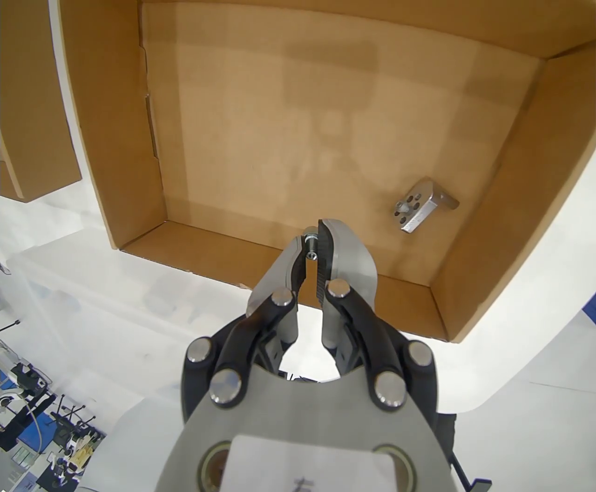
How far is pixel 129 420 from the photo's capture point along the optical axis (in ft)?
1.219

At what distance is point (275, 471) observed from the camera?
0.140 ft

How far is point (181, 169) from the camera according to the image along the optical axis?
0.220m

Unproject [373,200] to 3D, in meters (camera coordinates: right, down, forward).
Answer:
(0.062, -0.030, 0.200)

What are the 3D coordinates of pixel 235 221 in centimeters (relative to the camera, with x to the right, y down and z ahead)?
(-7.2, -1.4, 23.6)

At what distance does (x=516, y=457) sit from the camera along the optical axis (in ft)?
4.794

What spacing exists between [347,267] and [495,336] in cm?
26.8

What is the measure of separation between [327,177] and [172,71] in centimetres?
16.2

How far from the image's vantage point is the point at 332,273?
102mm

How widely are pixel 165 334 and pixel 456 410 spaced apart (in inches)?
19.25

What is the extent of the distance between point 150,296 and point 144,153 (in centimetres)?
23.9

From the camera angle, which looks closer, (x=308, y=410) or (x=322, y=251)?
(x=308, y=410)

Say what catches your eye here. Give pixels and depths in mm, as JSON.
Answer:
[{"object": "small bolt", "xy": [311, 249], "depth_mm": 127}]

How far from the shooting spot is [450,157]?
17.3cm

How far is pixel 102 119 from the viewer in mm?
160

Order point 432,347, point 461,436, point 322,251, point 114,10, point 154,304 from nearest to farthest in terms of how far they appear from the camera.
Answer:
point 322,251 → point 114,10 → point 432,347 → point 154,304 → point 461,436

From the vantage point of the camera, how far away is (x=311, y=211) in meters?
0.216

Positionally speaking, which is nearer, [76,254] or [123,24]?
[123,24]
